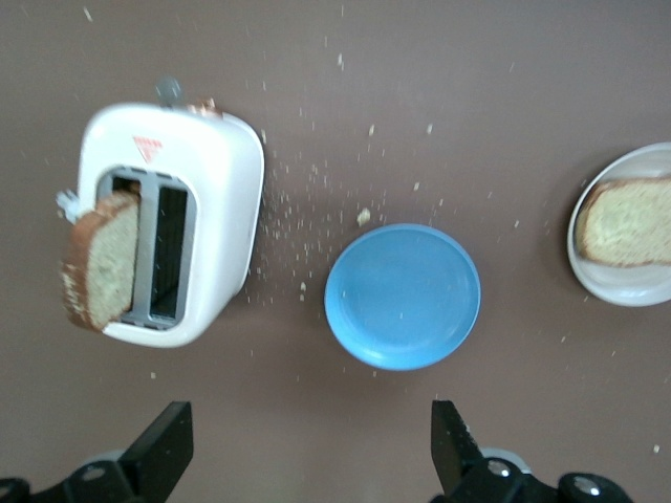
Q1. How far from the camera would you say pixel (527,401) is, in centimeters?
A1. Looks like 58.4 centimeters.

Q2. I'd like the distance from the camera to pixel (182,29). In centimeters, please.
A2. The depth is 45.6 centimeters.

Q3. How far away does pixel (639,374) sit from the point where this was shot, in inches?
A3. Roughly 22.4 inches from the viewpoint.

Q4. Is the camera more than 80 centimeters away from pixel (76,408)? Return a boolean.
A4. false

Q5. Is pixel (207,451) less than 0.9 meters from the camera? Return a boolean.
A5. true

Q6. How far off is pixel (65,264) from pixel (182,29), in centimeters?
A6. It's about 31.0 centimeters.

